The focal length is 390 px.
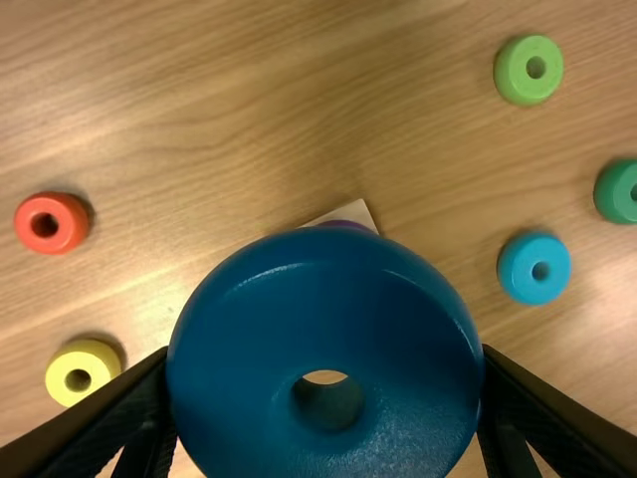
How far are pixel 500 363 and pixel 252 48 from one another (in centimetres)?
27.8

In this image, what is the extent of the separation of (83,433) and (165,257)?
24.9 cm

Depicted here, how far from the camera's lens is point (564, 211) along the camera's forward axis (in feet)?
1.130

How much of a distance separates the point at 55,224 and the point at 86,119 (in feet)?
0.252

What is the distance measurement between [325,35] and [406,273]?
27.1cm

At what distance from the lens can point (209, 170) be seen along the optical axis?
289 millimetres

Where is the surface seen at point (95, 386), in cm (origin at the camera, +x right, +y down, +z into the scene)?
(-16.2, 10.7, 27.6)

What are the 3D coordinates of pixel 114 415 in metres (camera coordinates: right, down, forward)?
(-0.034, 0.029, 0.063)

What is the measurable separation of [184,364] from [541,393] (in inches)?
2.48

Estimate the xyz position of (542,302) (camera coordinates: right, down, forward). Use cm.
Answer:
(18.8, 5.6, 32.9)

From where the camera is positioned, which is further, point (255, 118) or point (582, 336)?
point (582, 336)

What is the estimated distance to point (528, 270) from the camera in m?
0.323

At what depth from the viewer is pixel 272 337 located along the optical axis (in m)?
0.071

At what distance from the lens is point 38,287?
0.280 metres

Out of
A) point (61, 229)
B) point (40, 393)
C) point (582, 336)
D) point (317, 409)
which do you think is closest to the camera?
point (317, 409)

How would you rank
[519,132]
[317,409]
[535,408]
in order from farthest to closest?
1. [519,132]
2. [317,409]
3. [535,408]

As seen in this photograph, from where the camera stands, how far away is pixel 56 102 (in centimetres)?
26.6

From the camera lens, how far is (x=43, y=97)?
264mm

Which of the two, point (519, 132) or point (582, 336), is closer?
point (519, 132)

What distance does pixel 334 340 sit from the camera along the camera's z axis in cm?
7.1

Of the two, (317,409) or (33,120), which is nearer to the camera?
(317,409)

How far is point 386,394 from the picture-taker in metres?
0.073

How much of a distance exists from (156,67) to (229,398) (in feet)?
0.886
